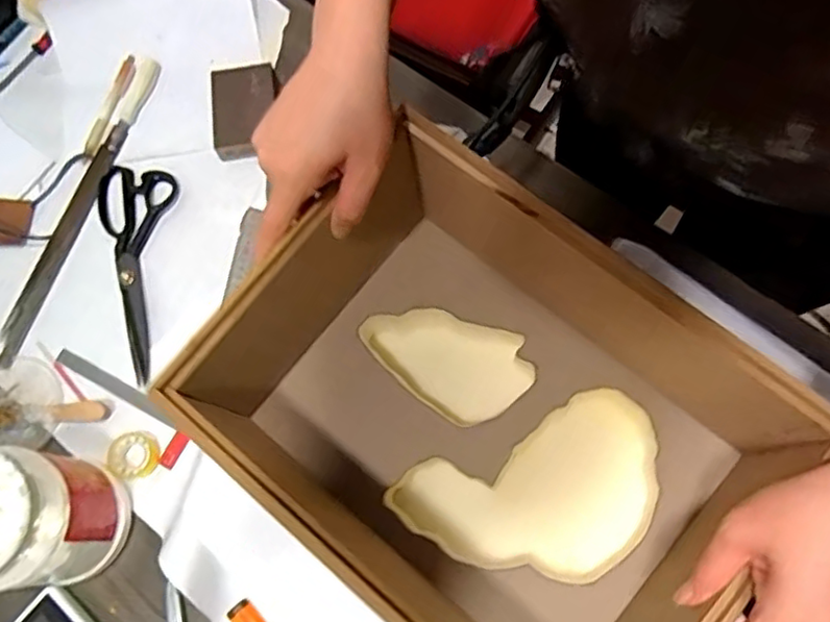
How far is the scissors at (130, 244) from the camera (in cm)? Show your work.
Edges: (169, 173), (136, 384)
Physical span across the view ≈ 22.1 cm
Span in pixels = √((169 - 136)² + (384 - 173)²) = 214 px
Focal length ≈ 650 px
Distance = focal length · physical span / span in pixels = 650 · 22.1 / 214 = 67.1 cm
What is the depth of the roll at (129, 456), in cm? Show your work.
Edges: (105, 456), (160, 456)
Physical span across the view ≈ 5.2 cm
Span in pixels = 160 - 105 = 55 px
Distance = focal length · physical span / span in pixels = 650 · 5.2 / 55 = 61.5 cm
